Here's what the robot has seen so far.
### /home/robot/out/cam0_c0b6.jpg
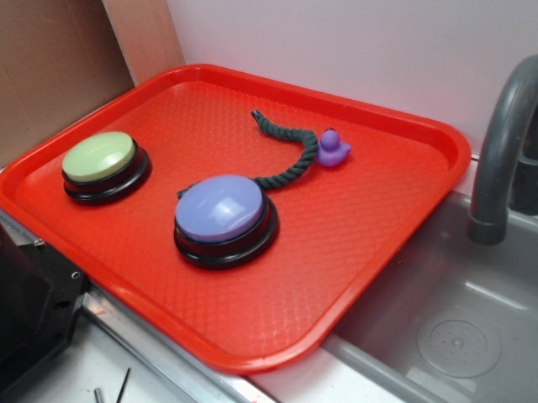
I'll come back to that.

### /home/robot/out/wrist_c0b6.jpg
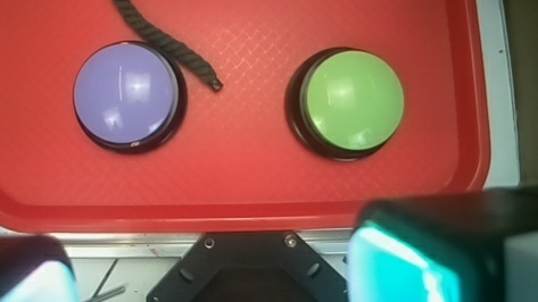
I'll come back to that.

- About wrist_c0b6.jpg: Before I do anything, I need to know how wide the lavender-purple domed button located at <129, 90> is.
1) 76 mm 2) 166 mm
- 1) 76 mm
